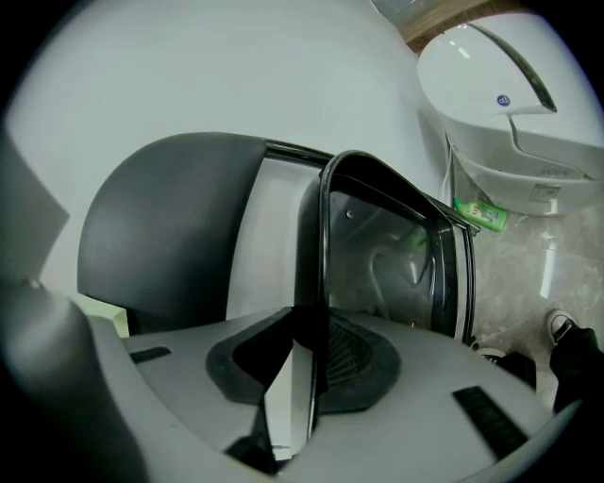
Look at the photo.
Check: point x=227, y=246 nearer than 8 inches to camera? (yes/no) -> Yes
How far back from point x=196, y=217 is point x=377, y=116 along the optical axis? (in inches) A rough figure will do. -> Looks like 5 inches.
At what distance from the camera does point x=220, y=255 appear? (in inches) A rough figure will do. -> I'd say 5 inches.
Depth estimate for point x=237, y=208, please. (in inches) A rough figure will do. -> Looks like 5 inches.
